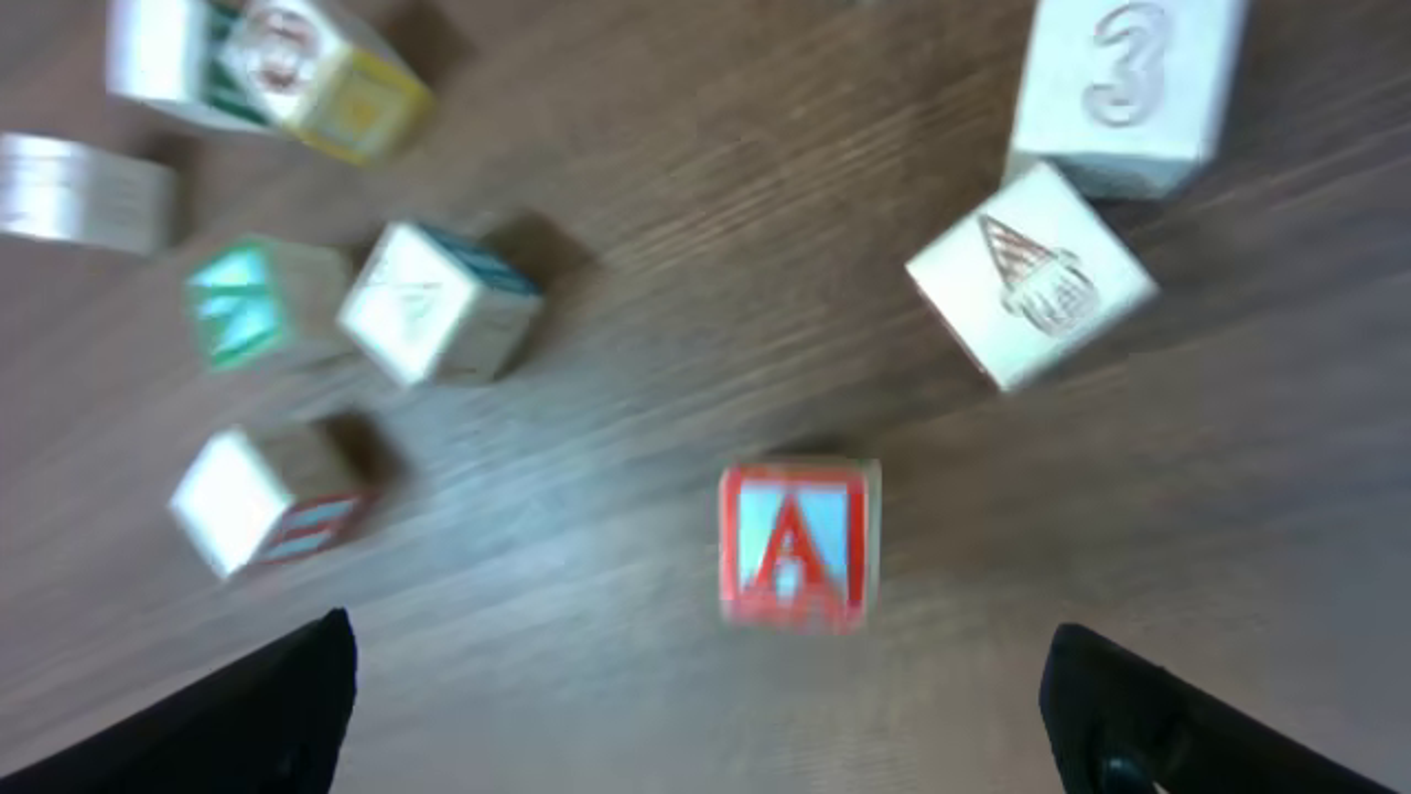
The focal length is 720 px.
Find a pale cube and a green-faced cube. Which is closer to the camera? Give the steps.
Pale cube: pixel (84, 197), depth: about 21.7 cm
Green-faced cube: pixel (267, 290), depth: about 18.9 cm
Compare the depths: 18.9 < 21.7
Answer: green-faced cube
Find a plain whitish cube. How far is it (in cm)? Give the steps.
Location: (1030, 276)
Edges: (979, 209), (1081, 345)
Size in the image = sqrt((1081 - 979)^2 + (345 - 209)^2) = 170 px
Physical size: about 3.0 cm
Depth = focal length * physical size / size in the image = 720 * 3.0 / 170 = 12.7 cm
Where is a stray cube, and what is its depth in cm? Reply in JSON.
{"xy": [1129, 69], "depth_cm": 12.1}
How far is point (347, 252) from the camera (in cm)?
21.6
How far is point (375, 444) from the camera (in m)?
0.215
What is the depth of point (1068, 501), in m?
0.153
